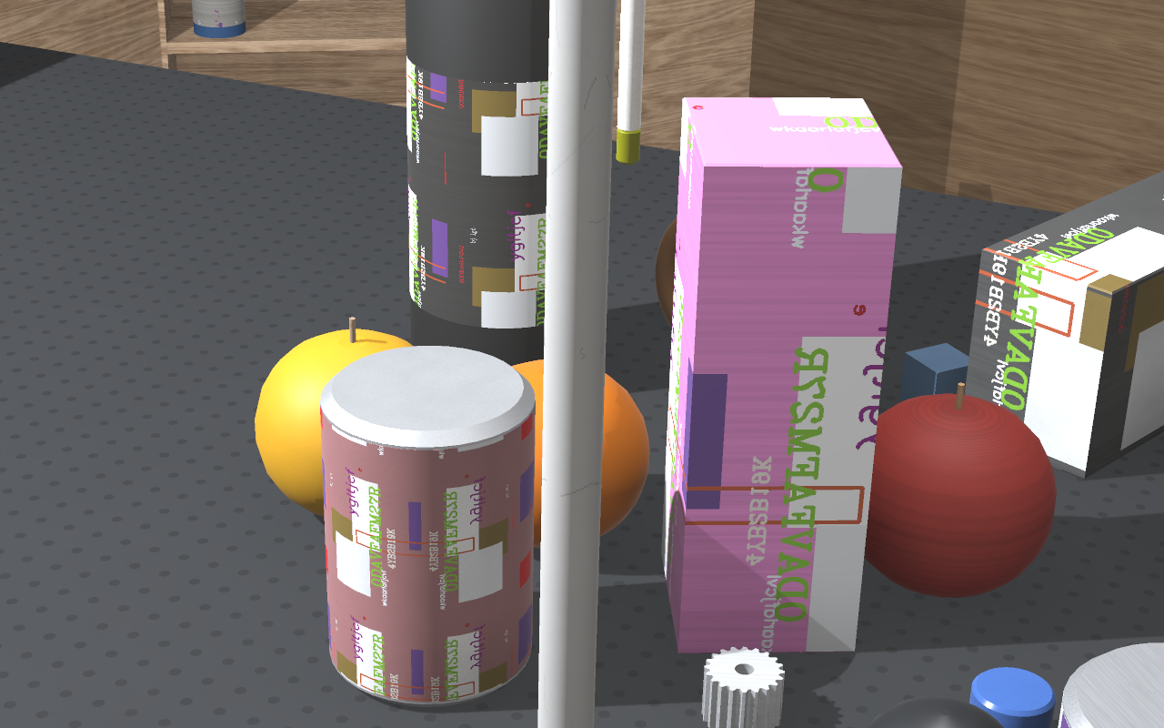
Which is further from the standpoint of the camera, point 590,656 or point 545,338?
point 590,656

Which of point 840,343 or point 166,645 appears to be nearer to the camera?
point 840,343

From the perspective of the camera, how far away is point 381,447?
65.1 centimetres

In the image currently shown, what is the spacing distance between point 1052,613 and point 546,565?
0.302 m

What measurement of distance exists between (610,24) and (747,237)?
0.661ft

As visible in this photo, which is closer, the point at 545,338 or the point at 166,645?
the point at 545,338

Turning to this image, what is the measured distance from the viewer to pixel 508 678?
0.705m

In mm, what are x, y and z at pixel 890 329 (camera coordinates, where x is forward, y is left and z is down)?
(997, -156, -17)

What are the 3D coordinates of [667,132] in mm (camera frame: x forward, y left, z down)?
(2666, -115, -312)

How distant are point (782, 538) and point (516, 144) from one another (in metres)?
0.235

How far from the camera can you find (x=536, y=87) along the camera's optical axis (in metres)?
0.845

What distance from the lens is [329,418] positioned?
664 mm

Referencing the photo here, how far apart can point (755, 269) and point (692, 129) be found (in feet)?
0.182

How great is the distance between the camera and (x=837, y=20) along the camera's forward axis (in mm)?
3542

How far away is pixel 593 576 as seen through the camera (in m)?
0.534

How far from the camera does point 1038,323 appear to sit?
33.52 inches

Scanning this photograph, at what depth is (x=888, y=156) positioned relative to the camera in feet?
2.159
